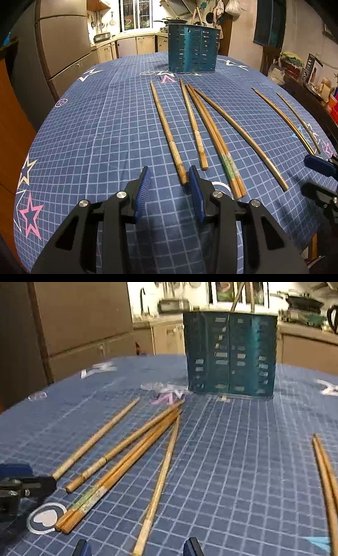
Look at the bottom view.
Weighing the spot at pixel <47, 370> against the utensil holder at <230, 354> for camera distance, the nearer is the utensil holder at <230, 354>.
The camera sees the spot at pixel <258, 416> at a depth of 34.3 cm.
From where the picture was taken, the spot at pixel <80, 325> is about 90.3 cm away.
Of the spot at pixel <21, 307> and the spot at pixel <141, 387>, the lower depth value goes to the spot at pixel <141, 387>.
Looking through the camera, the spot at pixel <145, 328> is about 163.2 cm away.
